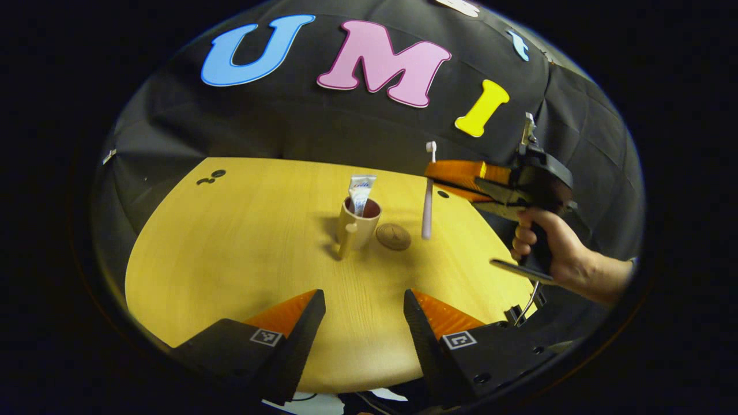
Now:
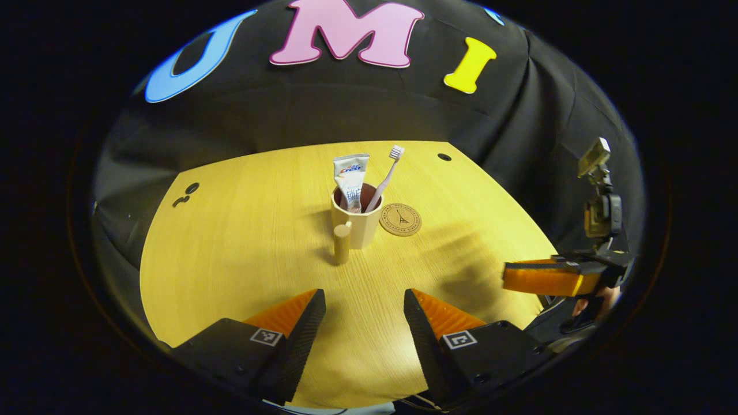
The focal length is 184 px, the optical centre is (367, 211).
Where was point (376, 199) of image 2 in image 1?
[377, 211]
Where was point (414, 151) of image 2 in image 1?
[417, 185]
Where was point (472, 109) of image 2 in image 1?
[476, 153]
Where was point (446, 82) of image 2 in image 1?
[457, 124]
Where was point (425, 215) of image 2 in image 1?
[414, 237]
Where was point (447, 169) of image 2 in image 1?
[442, 204]
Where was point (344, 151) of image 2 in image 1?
[357, 173]
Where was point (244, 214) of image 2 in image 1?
[263, 207]
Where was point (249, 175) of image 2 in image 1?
[273, 176]
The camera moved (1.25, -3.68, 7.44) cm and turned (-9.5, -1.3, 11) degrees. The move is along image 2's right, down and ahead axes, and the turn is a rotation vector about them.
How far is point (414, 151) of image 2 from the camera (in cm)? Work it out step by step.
Same point in image 1: (417, 185)
Lens distortion: too large to triangulate
Depth ≈ 59.4 cm
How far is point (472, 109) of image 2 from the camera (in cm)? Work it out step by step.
Same point in image 1: (476, 153)
Lens distortion: too large to triangulate
Depth ≈ 53.8 cm
